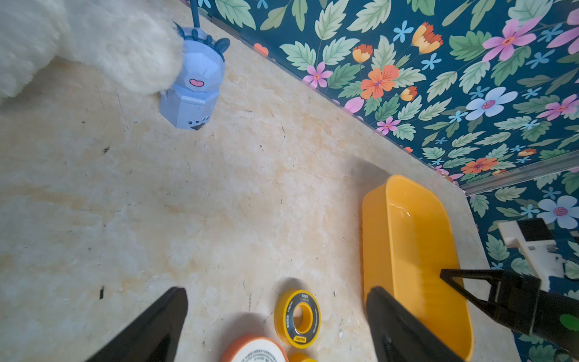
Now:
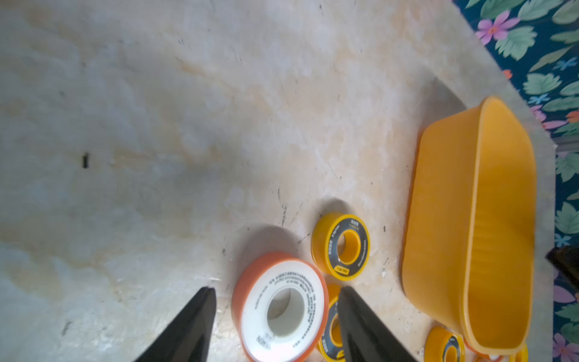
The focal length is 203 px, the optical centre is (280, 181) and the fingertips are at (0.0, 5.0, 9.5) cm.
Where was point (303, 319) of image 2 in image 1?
out of view
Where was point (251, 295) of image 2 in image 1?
out of view
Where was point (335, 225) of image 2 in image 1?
[289, 302]
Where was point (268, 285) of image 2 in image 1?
out of view
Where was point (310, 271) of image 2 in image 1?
[272, 345]
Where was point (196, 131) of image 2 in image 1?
[179, 252]
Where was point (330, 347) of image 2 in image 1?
out of view
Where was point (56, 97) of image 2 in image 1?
[85, 252]
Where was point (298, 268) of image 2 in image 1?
[262, 346]
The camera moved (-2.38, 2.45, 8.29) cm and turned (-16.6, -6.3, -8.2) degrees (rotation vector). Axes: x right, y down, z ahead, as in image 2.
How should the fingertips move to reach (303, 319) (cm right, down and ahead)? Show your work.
Same point in image 1: out of view, so can't triangulate
Depth by eye ≈ 15.4 cm
Right of the camera ≈ 1.7 cm
Down from the camera ≈ 9.8 cm
From the fingertips = (right, down, depth) − fingertips = (1.7, 9.8, 15.4) − (0.0, 5.0, 9.5) = (1.7, 4.8, 5.9) cm
Is that point where the fingertips would close? no
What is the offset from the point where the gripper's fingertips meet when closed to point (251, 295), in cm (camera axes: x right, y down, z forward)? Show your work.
Same point in image 1: out of view, so can't triangulate
Depth by eye ≈ 13.3 cm
Right of the camera ≈ -1.9 cm
Down from the camera ≈ 7.0 cm
From the fingertips = (right, down, depth) − fingertips = (-1.9, 7.0, 13.3) − (0.0, 5.0, 9.5) = (-1.9, 2.0, 3.8) cm
Is that point where the fingertips would close? no
